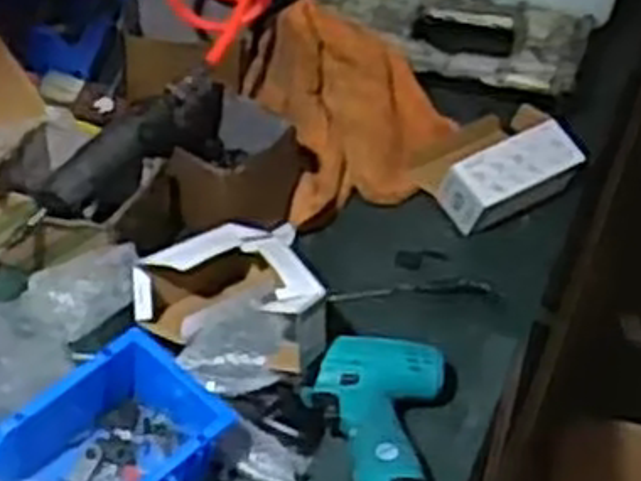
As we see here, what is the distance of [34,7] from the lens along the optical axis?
138.4cm

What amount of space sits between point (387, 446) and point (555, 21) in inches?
24.44

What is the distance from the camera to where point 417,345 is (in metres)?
1.009

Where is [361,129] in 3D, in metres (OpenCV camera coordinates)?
(0.041, -0.111, 1.225)

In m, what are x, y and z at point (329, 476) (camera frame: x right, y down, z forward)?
(0.008, 0.189, 0.962)

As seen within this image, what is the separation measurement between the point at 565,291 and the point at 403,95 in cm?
85.6

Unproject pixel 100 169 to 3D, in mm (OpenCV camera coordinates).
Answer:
(-195, -63, 1069)

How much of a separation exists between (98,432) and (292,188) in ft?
1.058

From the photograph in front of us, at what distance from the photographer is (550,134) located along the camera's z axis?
1198 mm

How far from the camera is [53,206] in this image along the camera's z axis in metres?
1.055

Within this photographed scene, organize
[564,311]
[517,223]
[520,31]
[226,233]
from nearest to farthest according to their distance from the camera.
[226,233]
[517,223]
[520,31]
[564,311]

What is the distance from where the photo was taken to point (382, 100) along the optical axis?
1.229 metres

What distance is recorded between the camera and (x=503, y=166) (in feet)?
3.855

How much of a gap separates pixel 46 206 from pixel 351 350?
0.298m

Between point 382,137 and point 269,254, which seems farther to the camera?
point 382,137

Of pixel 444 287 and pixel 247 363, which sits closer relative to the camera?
pixel 247 363

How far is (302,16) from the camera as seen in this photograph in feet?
4.200

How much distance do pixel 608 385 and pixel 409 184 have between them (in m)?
0.595

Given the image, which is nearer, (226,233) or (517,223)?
(226,233)

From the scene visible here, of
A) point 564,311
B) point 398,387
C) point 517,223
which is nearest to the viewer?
point 398,387

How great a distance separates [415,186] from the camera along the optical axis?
1236 mm

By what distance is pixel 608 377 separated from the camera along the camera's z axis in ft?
5.552

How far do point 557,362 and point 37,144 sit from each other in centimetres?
96.1
